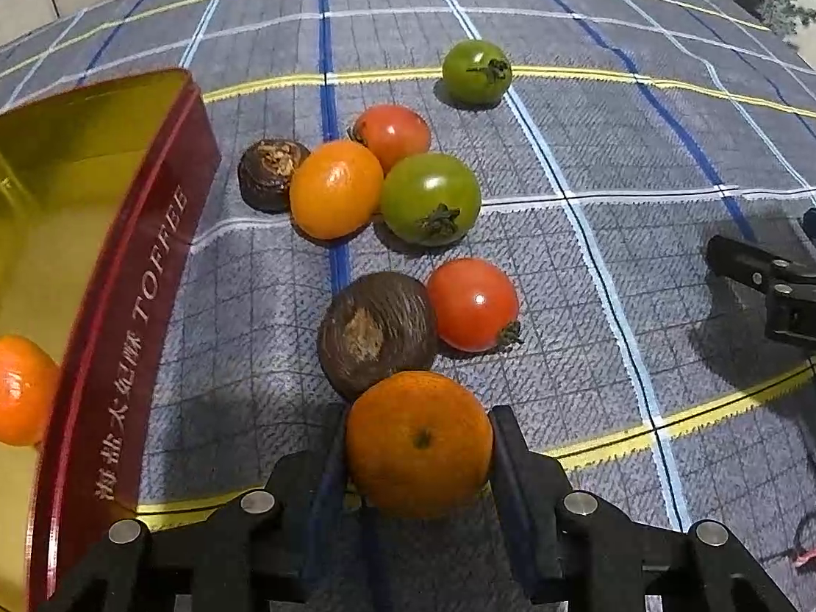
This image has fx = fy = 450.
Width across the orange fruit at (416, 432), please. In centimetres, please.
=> Roughly 3 cm
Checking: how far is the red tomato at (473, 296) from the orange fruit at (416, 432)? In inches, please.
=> Roughly 2 in
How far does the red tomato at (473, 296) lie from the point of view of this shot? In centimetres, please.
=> Roughly 14 cm
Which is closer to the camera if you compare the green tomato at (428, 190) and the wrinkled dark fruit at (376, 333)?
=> The wrinkled dark fruit
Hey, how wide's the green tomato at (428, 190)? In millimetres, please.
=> Roughly 35 mm
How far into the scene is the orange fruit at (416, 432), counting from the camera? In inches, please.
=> Roughly 4 in
